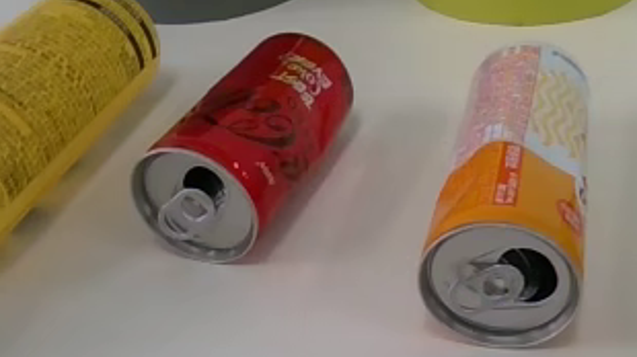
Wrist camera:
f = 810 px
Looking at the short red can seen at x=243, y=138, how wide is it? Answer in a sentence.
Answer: In reality, the short red can seen at x=243, y=138 is 5.2 cm wide.
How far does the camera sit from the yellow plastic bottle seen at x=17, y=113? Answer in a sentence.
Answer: Looking through the camera, the yellow plastic bottle seen at x=17, y=113 is about 32.2 cm away.
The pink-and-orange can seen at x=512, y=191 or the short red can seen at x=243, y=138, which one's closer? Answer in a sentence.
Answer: Of the two, the short red can seen at x=243, y=138 and the pink-and-orange can seen at x=512, y=191, the one nearest the camera is the pink-and-orange can.
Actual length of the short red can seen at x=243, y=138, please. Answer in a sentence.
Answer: The true length of the short red can seen at x=243, y=138, not its pixel size, is 11.1 cm.
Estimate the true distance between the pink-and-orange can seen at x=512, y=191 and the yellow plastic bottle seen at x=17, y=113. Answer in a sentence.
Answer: distance from the pink-and-orange can seen at x=512, y=191 to the yellow plastic bottle seen at x=17, y=113 is roughly 20.6 cm
